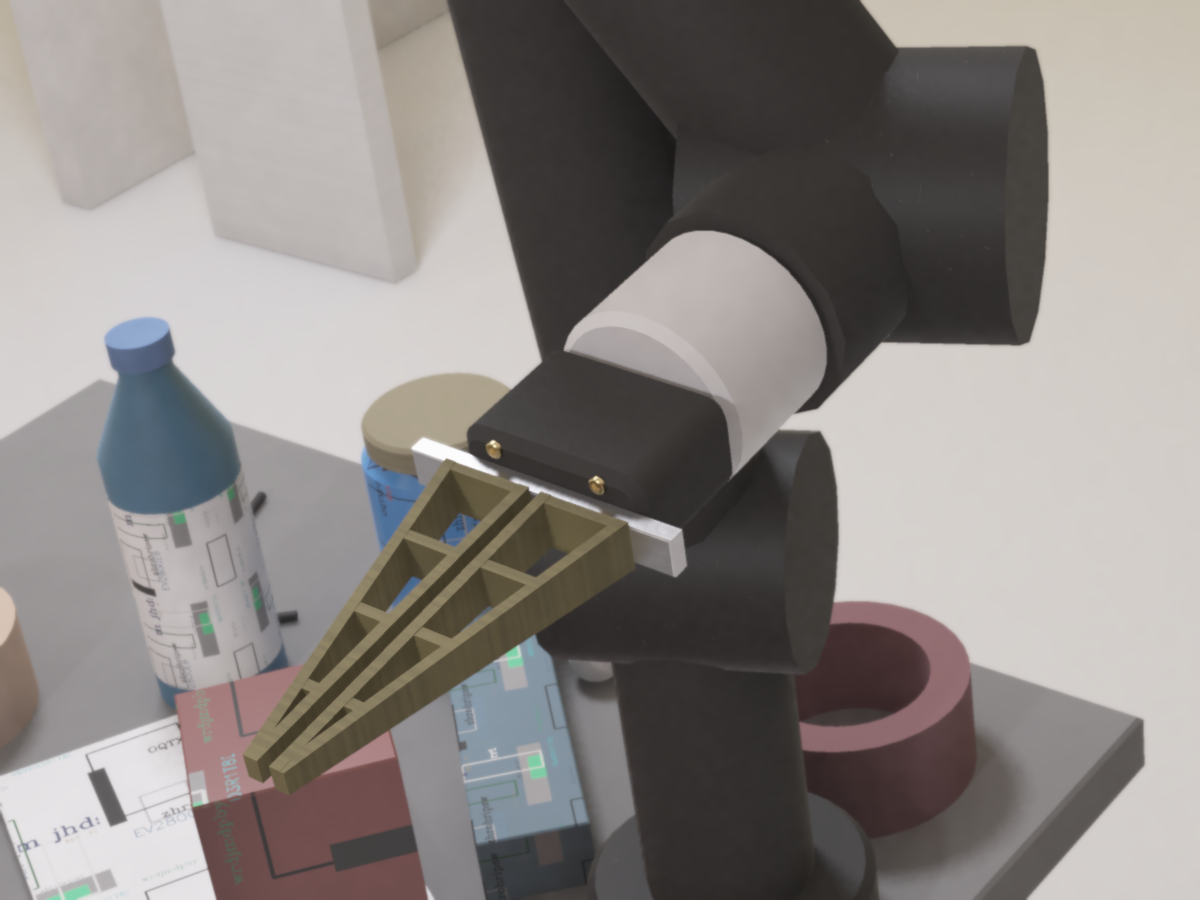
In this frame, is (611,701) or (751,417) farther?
(611,701)

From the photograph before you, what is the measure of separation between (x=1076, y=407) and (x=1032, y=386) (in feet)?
0.210

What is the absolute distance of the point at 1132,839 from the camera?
6.701ft

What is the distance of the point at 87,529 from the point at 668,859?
0.518 m

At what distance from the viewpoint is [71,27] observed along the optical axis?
128.66 inches

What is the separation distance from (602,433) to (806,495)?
26.6cm

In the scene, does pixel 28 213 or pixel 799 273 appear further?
pixel 28 213

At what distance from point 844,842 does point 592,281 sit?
1.039ft

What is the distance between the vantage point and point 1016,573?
7.806 feet

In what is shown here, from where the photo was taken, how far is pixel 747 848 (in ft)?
3.252

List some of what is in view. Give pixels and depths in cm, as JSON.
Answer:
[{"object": "box", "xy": [521, 777], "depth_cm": 110.9}]

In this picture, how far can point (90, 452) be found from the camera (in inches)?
58.10

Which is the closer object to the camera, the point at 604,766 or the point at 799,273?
the point at 799,273

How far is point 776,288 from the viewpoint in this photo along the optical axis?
70.7 cm

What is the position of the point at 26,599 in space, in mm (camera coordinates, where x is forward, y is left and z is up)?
(1349, 302, -79)

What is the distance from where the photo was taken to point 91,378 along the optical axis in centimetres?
295.9

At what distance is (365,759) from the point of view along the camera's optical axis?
86.1 centimetres

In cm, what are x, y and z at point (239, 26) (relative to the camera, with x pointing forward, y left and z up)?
(301.2, 42.3, 49.7)
